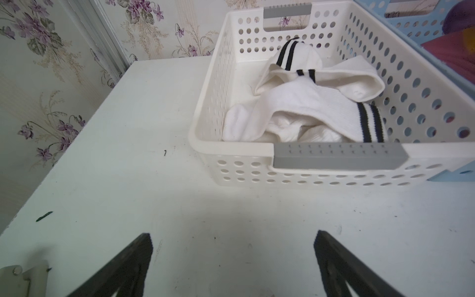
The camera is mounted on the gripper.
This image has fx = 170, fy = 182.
**Question:** If you want to line up with the white basket at 421,100, is it a left or a right move?
**Answer:** right

**Question:** Would the gripper still be short of the white basket at 421,100 after advancing 7 centimetres in the direction it points?
**Answer:** Yes

**Question:** What forward distance along the tool axis separates the fingertips from the blue basket at 406,26 (cm)? Number only.
**Answer:** 29.6

**Question:** Lateral offset, tool tip to the blue basket at 406,26 (cm)? Number only. Use signs: + is right.
**Answer:** +31.0

**Question:** Vertical misalignment, gripper frame, to the white basket at 421,100: how much and which way (cm)? Number only. Count down as positive.
**Answer:** -5.5

